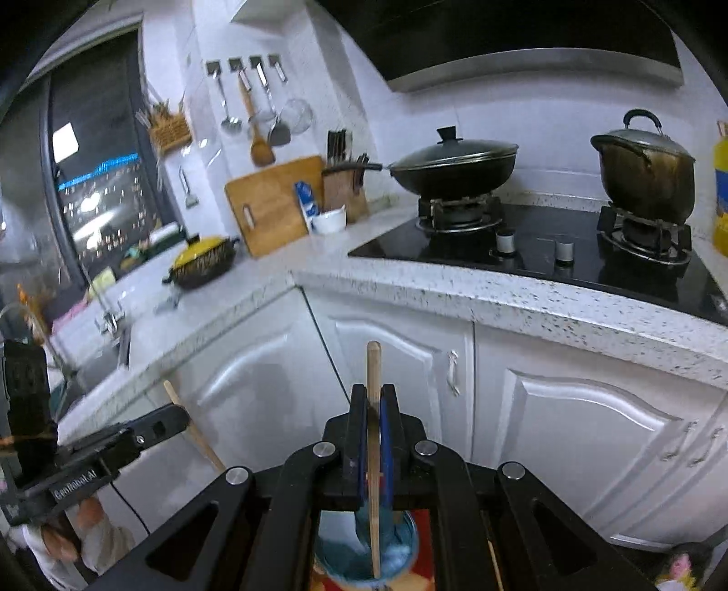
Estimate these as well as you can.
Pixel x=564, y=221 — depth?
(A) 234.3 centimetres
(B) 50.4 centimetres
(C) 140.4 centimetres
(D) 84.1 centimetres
(B) 50.4 centimetres
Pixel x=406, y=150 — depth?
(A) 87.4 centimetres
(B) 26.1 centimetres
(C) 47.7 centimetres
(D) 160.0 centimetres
(A) 87.4 centimetres
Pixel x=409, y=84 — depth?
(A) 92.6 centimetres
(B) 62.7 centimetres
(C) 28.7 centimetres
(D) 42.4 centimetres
(B) 62.7 centimetres
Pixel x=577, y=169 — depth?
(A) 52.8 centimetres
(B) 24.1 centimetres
(A) 52.8 centimetres
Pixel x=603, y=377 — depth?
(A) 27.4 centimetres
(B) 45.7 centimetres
(A) 27.4 centimetres
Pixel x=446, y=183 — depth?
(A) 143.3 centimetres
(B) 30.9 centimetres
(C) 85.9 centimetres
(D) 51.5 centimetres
(D) 51.5 centimetres
